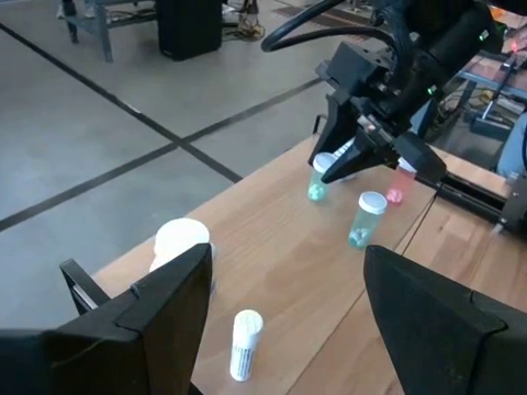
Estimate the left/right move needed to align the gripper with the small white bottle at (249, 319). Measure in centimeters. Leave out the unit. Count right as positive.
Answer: -1.8
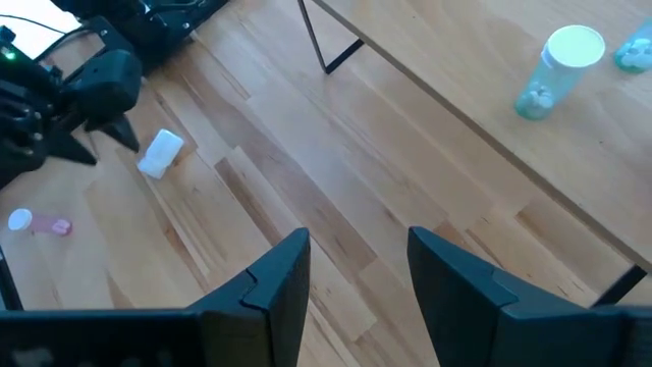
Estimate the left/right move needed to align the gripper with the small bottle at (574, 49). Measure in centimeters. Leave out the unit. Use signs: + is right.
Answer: 11.5
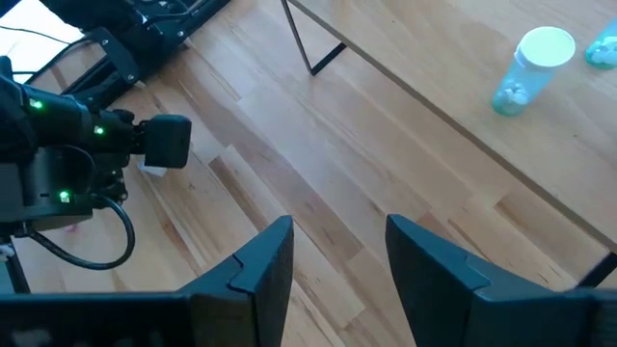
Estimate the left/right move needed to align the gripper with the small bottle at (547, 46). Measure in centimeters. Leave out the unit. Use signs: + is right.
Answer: 11.7
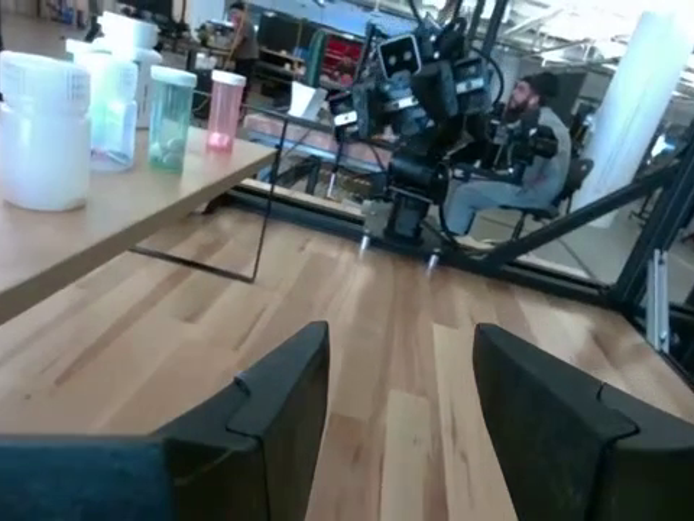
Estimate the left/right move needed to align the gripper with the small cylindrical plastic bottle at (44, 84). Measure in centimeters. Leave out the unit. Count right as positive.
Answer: -13.8
